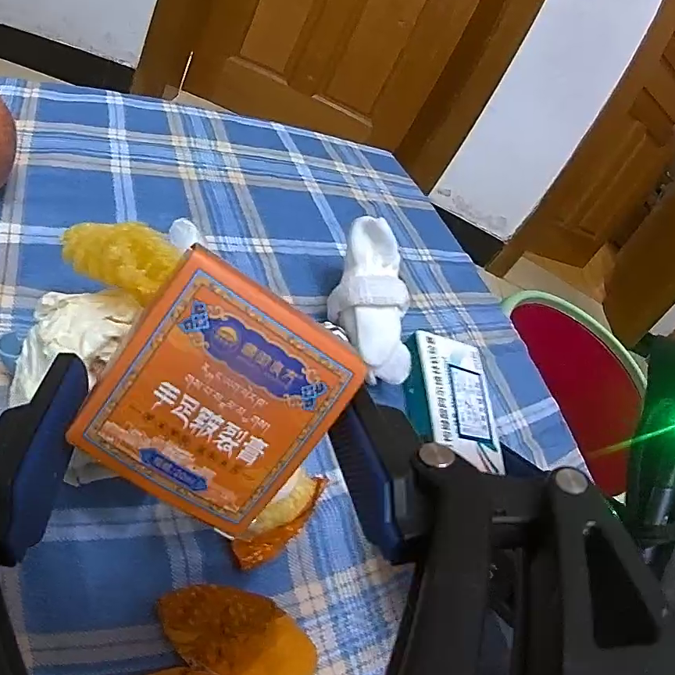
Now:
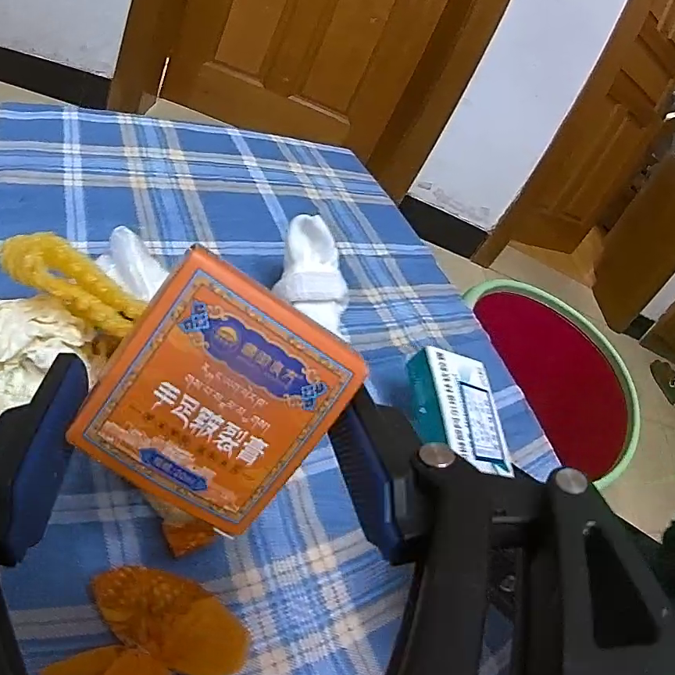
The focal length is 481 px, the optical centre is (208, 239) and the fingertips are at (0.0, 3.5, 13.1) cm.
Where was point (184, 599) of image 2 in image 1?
[259, 618]
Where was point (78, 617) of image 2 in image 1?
[142, 638]
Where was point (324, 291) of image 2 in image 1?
[386, 296]
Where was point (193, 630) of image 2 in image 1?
[266, 650]
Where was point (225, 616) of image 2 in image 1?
[296, 633]
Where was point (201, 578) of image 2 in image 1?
[269, 594]
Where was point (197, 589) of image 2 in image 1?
[272, 607]
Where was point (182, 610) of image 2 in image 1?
[257, 629]
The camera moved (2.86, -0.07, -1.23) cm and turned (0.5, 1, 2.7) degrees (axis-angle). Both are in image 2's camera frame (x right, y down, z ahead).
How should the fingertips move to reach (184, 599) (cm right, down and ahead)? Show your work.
In image 1: (259, 618)
Lens distortion: too large to triangulate
Depth ≈ 13.0 cm
Right of the camera ≈ -0.8 cm
Down from the camera ≈ 12.3 cm
Offset = (right, down, depth) - fingertips = (-0.8, 12.3, 13.0) - (0.0, 3.5, 13.1) = (-0.8, 8.8, -0.1) cm
Between the fingers? no
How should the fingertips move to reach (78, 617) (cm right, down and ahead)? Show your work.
In image 1: (142, 638)
Lens distortion: too large to triangulate
Depth ≈ 13.3 cm
Right of the camera ≈ -4.8 cm
Down from the camera ≈ 14.0 cm
Offset = (right, down, depth) - fingertips = (-4.8, 14.0, 13.3) - (0.0, 3.5, 13.1) = (-4.8, 10.5, 0.2) cm
Between the fingers? no
